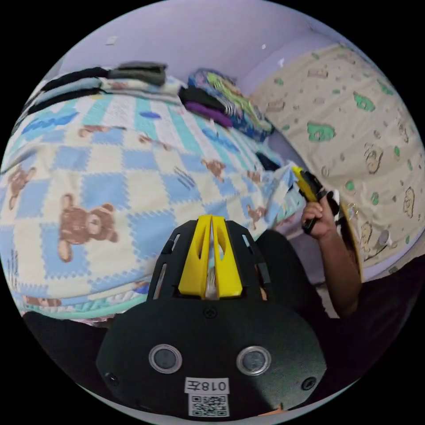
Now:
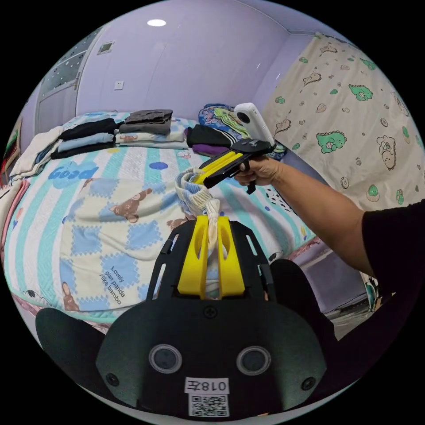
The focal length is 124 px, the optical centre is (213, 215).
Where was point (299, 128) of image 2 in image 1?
[292, 112]
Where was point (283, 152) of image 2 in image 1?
[270, 130]
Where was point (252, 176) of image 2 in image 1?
moved
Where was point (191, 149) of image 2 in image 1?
[184, 107]
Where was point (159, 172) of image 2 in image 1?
[151, 121]
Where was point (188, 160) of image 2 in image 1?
[181, 116]
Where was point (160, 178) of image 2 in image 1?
[153, 126]
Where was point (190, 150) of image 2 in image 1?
[182, 107]
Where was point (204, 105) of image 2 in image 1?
[196, 69]
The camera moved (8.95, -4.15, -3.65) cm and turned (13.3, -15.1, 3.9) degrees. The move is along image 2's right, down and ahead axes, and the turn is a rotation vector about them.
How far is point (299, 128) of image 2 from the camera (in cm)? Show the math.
Match in image 1: (292, 112)
Lens distortion: too large to triangulate
Depth: about 79.7 cm
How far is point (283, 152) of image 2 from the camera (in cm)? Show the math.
Match in image 1: (270, 130)
Lens distortion: too large to triangulate
Depth: about 107.5 cm
